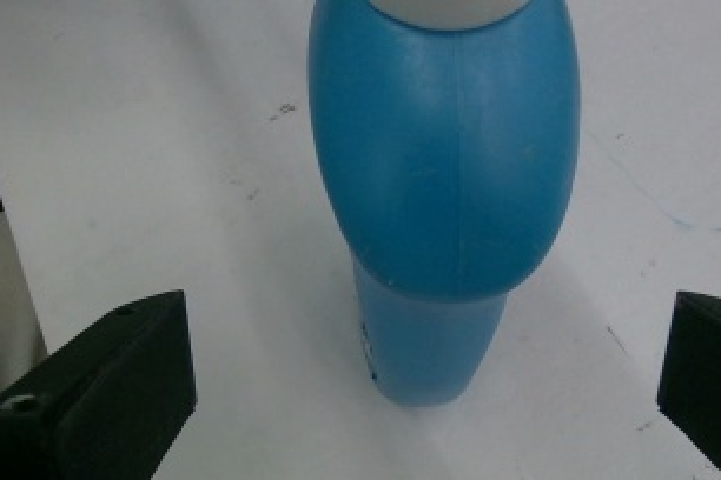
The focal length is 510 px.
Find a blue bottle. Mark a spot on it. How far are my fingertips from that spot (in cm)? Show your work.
Where the fingertips would meet: pixel (419, 311), depth ~ 11.2 cm
Blue bottle: pixel (446, 100), depth ~ 8.2 cm
Ahead = object depth - fingertip depth = 8.2 - 11.2 = -3.0 cm
Right of the fingertips ~ 0.2 cm
Down from the fingertips ~ -3.6 cm
Straight-line distance = sqrt(ahead**2 + right**2 + down**2) = sqrt((-3.0)**2 + 0.2**2 + (-3.6)**2) = 4.7 cm
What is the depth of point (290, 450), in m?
0.224
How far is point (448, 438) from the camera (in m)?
0.223
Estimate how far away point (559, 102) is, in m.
0.088
